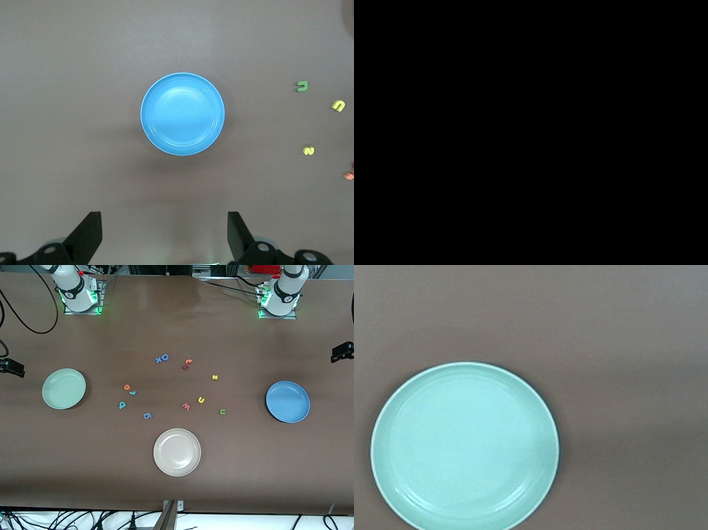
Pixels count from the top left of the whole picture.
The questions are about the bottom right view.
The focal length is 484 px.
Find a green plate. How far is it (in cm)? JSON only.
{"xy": [465, 450], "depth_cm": 53.0}
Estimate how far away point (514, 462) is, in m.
0.54
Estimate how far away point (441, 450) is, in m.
0.53
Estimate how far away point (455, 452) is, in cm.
53.0
